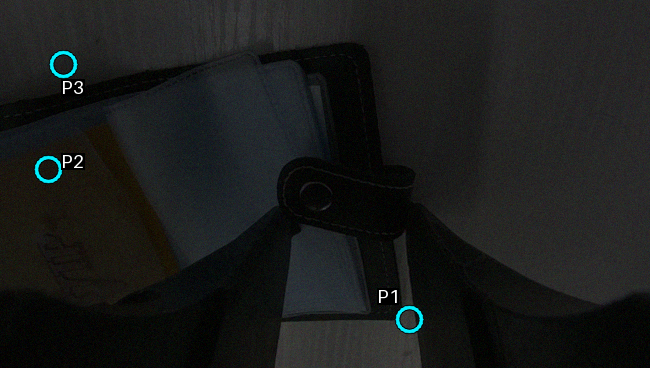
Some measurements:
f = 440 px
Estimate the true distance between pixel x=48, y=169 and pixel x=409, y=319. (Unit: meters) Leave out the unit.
0.133
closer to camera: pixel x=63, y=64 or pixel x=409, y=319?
pixel x=63, y=64
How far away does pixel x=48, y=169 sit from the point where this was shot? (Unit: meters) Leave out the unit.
0.126
